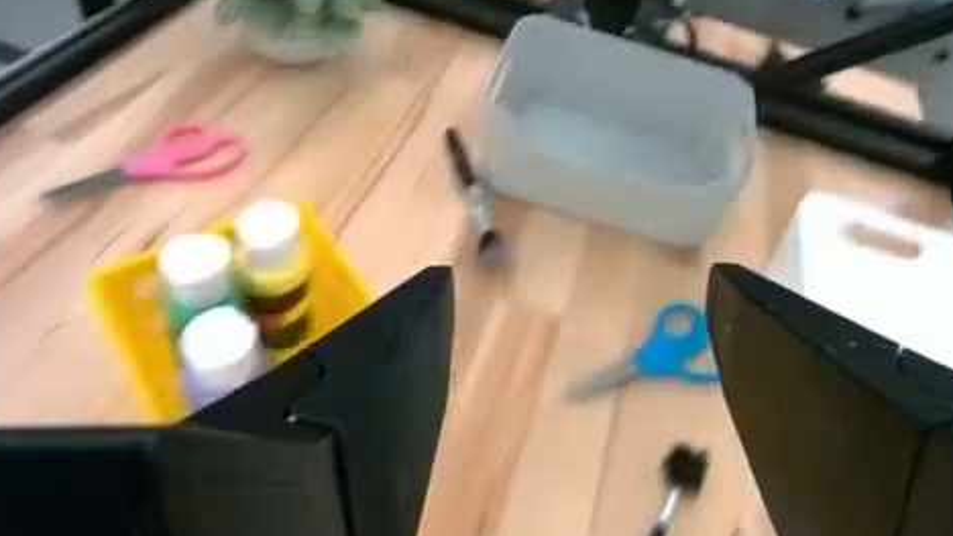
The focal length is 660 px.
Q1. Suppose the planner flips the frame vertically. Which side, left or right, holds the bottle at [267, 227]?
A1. Left

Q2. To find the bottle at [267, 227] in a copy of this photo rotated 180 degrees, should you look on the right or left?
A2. Right

